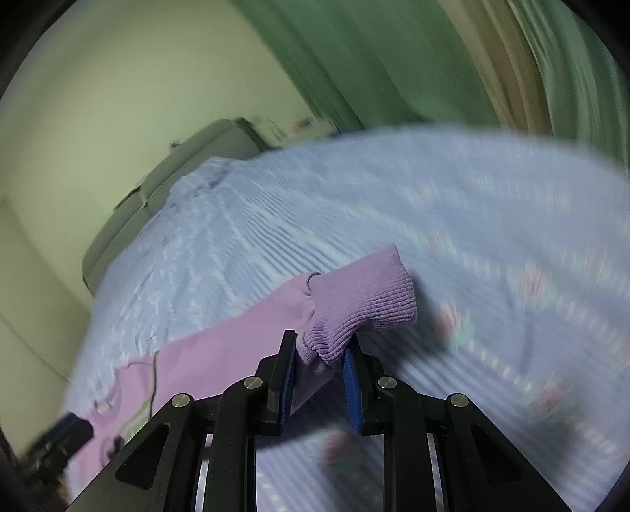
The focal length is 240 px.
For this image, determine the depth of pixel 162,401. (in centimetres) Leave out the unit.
18.0
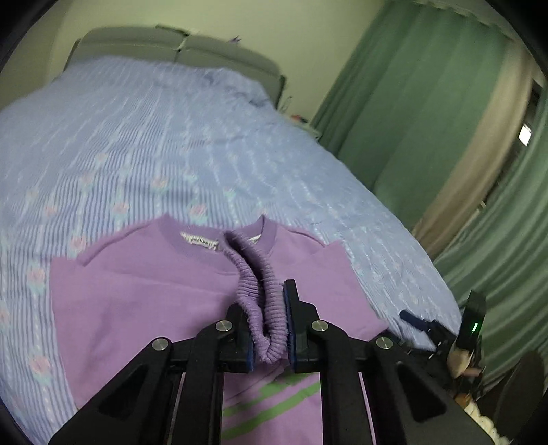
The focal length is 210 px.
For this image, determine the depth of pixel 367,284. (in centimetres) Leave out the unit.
32.3
